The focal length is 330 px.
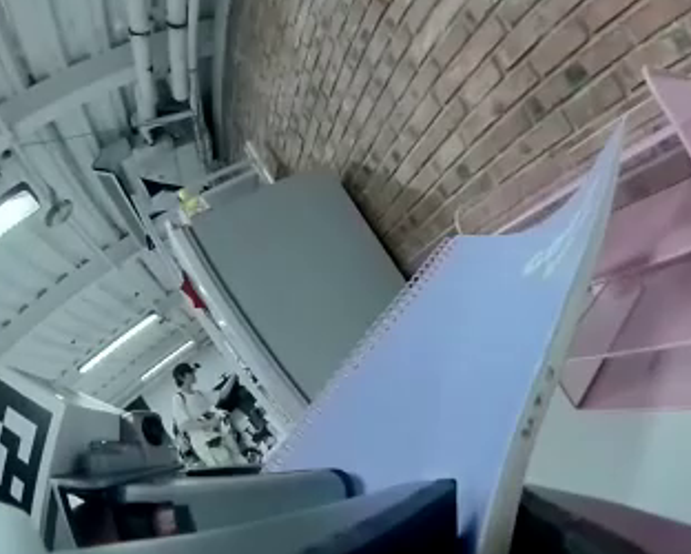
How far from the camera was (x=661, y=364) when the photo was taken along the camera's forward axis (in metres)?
0.249

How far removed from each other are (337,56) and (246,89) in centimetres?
86.0

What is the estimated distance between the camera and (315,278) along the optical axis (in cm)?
105.8

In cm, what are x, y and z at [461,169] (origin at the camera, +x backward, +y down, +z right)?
(-78.7, -27.3, 27.1)

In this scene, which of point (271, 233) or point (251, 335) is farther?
point (271, 233)

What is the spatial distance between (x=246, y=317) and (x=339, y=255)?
0.336 meters

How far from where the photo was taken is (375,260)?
113.0cm

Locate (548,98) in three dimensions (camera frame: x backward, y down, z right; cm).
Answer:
(-51.7, -35.1, 34.5)

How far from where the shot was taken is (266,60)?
4.464ft

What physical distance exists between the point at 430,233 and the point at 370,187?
291 mm

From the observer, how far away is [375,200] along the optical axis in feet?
3.856

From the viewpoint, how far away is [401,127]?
35.33 inches

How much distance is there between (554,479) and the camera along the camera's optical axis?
258mm

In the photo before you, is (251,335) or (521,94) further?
(251,335)

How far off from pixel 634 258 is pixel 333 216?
0.997 metres

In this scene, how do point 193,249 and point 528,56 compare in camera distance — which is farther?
point 193,249

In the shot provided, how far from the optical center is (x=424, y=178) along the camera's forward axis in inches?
36.13

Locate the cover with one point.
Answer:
[459, 402]
